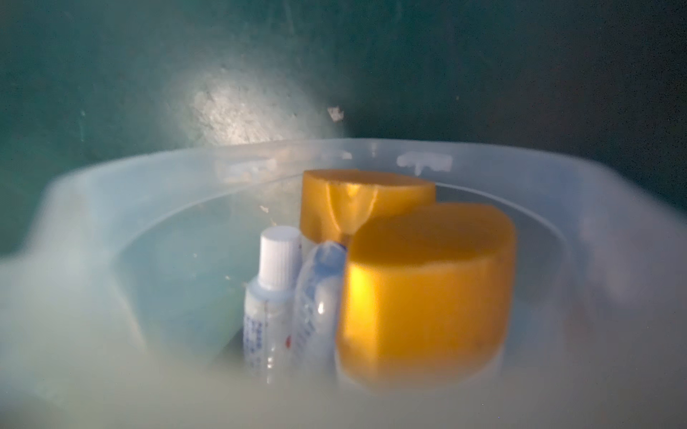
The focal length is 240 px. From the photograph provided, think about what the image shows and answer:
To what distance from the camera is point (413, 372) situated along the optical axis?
6.1cm

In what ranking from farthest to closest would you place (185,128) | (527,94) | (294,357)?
1. (185,128)
2. (527,94)
3. (294,357)

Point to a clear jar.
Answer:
(223, 164)

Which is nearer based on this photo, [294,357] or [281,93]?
[294,357]

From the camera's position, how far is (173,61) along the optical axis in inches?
4.02

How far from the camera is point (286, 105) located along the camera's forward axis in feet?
0.343

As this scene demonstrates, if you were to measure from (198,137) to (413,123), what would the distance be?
0.100 m

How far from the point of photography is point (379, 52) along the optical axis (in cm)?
9.3

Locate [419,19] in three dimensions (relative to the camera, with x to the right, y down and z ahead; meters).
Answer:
(0.027, -0.061, 0.087)

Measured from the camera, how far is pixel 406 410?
0.199 feet

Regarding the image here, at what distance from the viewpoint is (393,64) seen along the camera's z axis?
0.307 feet

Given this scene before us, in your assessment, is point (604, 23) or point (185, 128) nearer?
point (604, 23)

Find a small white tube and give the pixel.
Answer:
[277, 275]

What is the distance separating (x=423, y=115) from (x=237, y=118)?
0.081 m

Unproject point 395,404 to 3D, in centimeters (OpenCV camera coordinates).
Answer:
(1.7, 6.3, 8.0)

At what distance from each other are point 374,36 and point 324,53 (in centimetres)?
2.0

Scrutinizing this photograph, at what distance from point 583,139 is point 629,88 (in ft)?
0.065

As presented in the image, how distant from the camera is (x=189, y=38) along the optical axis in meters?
0.098

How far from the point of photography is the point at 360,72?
0.096 metres
